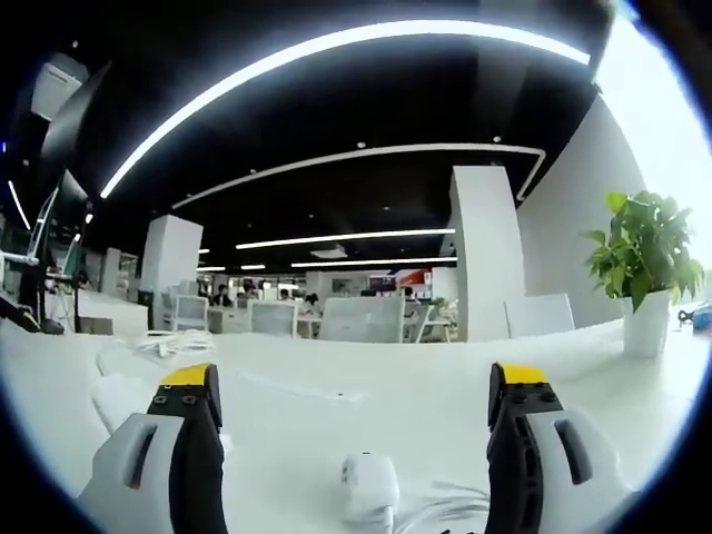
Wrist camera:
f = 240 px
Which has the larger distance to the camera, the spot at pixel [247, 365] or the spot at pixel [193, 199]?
The spot at pixel [193, 199]
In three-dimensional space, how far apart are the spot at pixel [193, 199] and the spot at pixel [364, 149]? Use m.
3.23 metres
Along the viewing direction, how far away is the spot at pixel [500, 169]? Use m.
2.54 metres
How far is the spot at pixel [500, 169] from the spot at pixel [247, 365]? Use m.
3.40 metres
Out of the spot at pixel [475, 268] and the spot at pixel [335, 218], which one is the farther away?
The spot at pixel [335, 218]
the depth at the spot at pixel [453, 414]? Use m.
0.25 metres
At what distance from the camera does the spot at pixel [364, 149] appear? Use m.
2.54 metres
